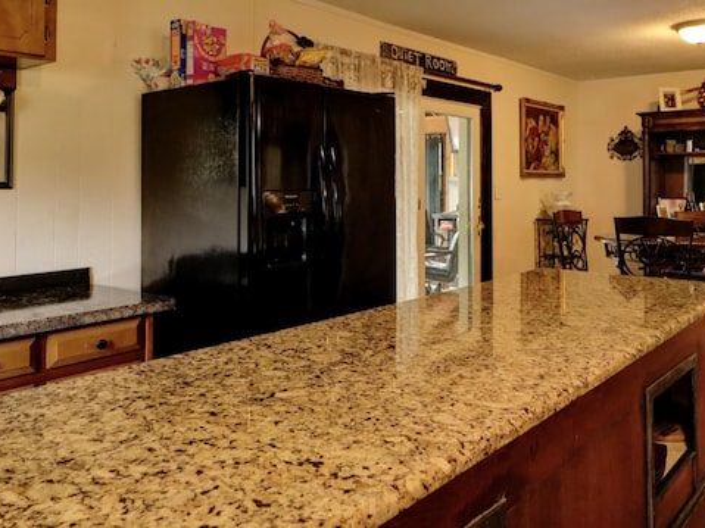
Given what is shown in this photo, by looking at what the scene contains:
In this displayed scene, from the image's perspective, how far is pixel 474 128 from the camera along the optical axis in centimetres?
511

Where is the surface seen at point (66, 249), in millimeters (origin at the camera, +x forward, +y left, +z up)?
(2794, 1173, 60)

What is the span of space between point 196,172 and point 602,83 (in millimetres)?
4852

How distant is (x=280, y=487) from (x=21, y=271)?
2.37 metres

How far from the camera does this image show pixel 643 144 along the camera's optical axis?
5.70 meters

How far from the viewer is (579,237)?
6.16m

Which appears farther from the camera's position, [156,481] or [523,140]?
[523,140]

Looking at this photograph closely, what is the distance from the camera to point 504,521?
35.1 inches

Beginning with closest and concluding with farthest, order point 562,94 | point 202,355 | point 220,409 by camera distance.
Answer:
point 220,409
point 202,355
point 562,94

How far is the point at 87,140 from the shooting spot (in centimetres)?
283

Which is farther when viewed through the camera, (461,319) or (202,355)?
(461,319)

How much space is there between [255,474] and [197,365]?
0.47m

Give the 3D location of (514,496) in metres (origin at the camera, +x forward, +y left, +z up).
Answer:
(0.94, -0.23, -0.33)

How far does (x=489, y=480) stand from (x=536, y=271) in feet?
5.17

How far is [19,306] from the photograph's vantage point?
2.33 metres

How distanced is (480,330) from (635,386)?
0.32m

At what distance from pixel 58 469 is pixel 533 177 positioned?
559cm

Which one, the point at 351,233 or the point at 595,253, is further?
the point at 595,253

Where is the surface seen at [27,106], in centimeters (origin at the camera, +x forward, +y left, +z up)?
(263, 126, 61)

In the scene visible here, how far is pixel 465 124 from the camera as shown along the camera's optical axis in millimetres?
5078

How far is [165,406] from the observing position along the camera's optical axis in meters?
0.90

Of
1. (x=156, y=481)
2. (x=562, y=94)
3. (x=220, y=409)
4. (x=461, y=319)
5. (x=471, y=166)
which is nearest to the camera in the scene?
(x=156, y=481)

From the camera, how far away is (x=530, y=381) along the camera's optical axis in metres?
0.99
